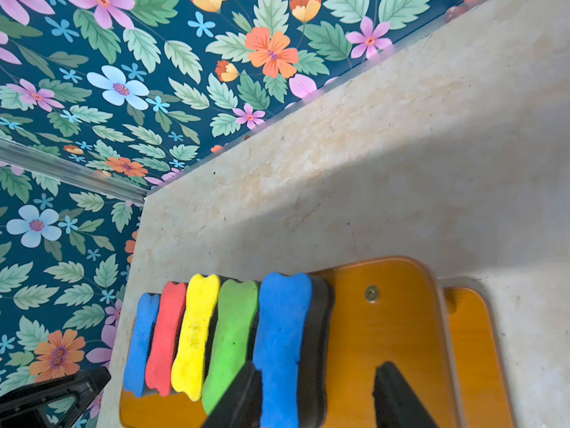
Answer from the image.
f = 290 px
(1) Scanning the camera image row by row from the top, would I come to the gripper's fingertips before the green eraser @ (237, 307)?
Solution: no
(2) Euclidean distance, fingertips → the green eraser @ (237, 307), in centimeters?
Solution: 8.7 cm
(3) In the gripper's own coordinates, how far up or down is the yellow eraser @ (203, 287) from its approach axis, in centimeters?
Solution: down 4.2 cm
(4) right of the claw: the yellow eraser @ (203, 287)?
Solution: no
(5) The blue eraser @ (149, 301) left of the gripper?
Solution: yes
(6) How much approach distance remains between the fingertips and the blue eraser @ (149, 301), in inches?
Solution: 4.8 in
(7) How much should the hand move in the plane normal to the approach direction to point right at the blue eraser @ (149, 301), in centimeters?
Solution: left 13.6 cm; down 8.1 cm
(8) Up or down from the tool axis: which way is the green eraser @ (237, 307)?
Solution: down
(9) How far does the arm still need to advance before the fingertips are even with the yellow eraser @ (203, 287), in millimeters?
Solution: 92 mm
